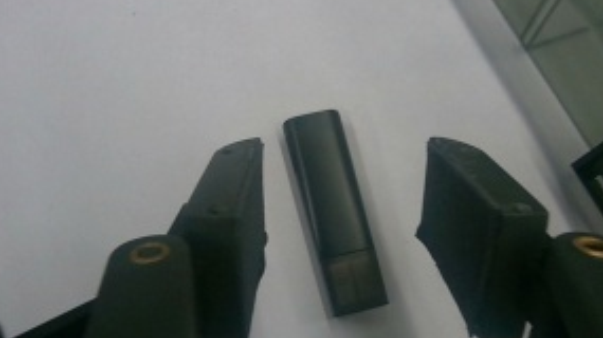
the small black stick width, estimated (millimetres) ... 16
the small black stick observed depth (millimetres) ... 132
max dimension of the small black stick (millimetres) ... 60
